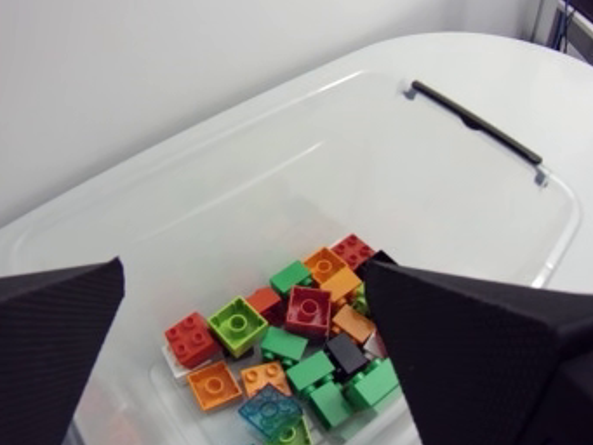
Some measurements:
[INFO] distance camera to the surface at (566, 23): 39.0 inches
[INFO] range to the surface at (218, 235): 10.3 inches
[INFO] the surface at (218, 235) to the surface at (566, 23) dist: 55.0 inches
